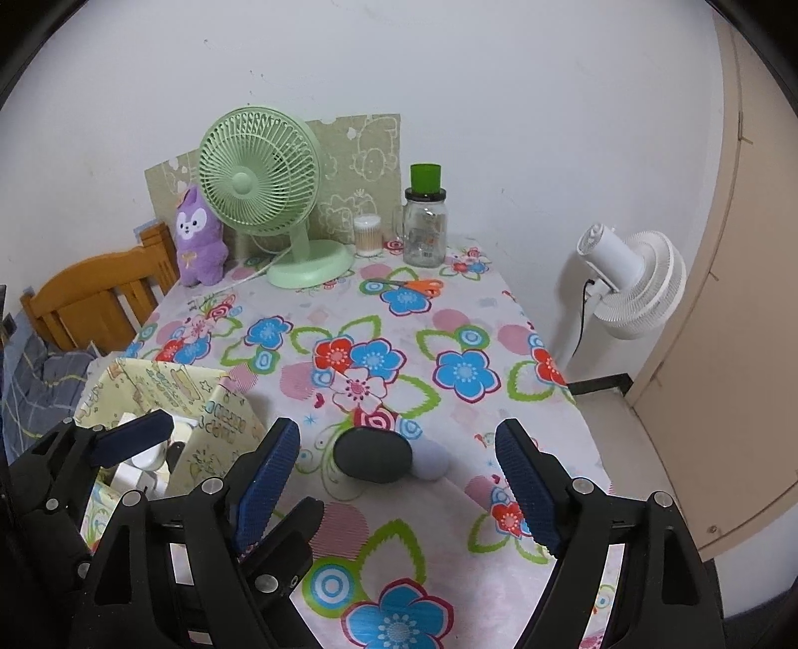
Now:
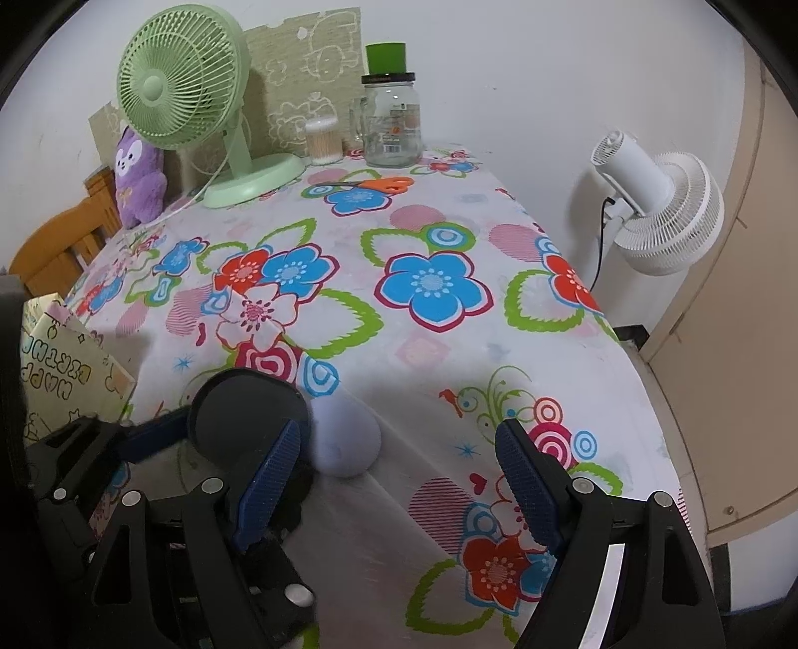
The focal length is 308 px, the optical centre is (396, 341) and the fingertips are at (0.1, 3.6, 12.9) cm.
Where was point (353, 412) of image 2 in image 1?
[433, 447]
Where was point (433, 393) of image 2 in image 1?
[472, 436]
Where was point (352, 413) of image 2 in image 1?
[432, 448]
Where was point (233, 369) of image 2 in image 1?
[355, 426]
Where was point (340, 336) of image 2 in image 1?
[417, 405]
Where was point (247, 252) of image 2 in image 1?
[332, 339]
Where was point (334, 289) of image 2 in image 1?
[407, 375]
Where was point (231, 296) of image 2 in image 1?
[334, 375]
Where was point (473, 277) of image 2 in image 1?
[489, 368]
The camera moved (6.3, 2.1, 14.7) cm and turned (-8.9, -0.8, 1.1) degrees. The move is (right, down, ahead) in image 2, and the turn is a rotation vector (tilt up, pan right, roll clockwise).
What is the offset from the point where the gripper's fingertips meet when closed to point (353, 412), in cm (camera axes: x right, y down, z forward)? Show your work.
Same point in image 1: (433, 447)
Lens distortion: small
With the camera's turn undone = (433, 447) rotated by (8.9, 0.8, -1.1) degrees = (437, 395)
Disparity in x = 437 - 353 = 84 px
Pixels from centre = 437 - 396 = 41 px
Depth = (focal length * move right - pixels from centre * move ahead) / disparity = (308 * 6.3 - 41 * 14.7) / 84 = (1940.4 - 602.7) / 84 = 1337.7 / 84 = 15.9 cm
Right of the camera = (x - centre x) * depth / focal length = (353 - 396) * 15.9 / 308 = -2.2 cm
Down from the camera = (y - centre y) * depth / focal length = (412 - 341) * 15.9 / 308 = 3.7 cm
From the fingertips = (right, down, depth) - fingertips = (-2.2, 3.7, 15.9) - (0.1, 3.6, 12.9) = (-2.3, 0.1, 3.0) cm
Between the fingers? no
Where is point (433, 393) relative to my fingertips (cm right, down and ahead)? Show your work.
Same point in image 1: (472, 436)
Lens distortion: too large to triangulate
Depth: about 16.0 cm
Right of the camera = (x - centre x) * depth / focal length = (433 - 396) * 16.0 / 308 = 1.9 cm
Down from the camera = (y - centre y) * depth / focal length = (393 - 341) * 16.0 / 308 = 2.7 cm
From the fingertips = (right, down, depth) - fingertips = (1.9, 2.7, 16.0) - (0.1, 3.6, 12.9) = (1.8, -0.9, 3.1) cm
Between the fingers? no
